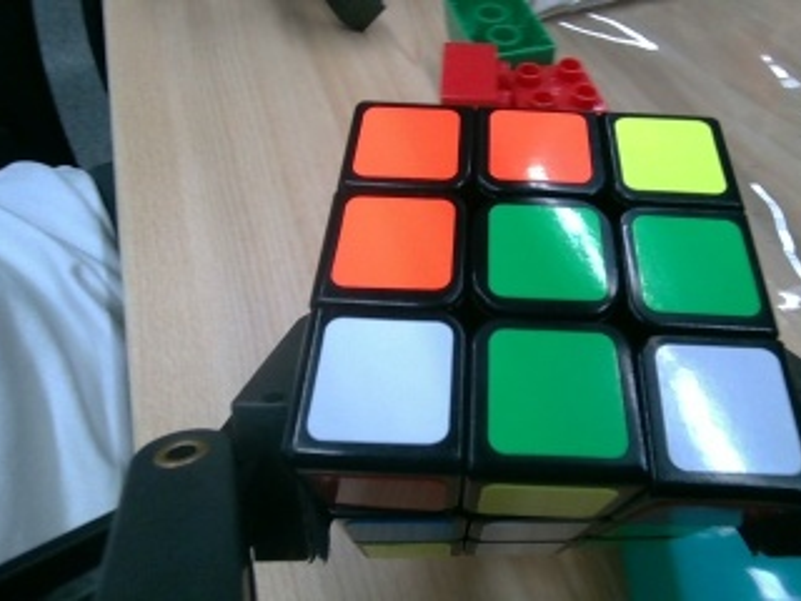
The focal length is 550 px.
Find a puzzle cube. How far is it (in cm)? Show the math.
Position in the image: (539, 284)
Endpoints: (311, 327), (779, 347)
Apparent span = sqrt((779 - 311)^2 + (347 - 327)^2) = 468 px
Physical span: about 5.9 cm
Depth = focal length * physical span / apparent span = 550 * 5.9 / 468 = 6.9 cm
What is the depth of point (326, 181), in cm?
19.7
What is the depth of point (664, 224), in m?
0.078
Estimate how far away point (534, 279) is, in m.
0.073
